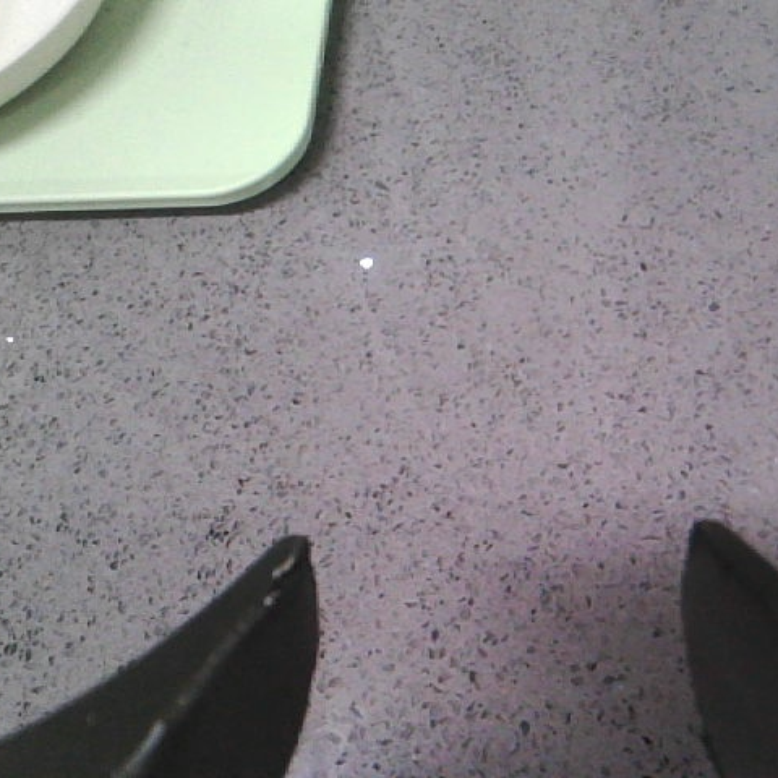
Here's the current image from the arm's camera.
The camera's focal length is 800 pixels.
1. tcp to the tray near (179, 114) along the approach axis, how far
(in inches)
Approximately 8.9 in.
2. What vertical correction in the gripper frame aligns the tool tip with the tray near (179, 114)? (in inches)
Up: 2.1 in.
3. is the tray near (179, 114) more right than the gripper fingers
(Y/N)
N.
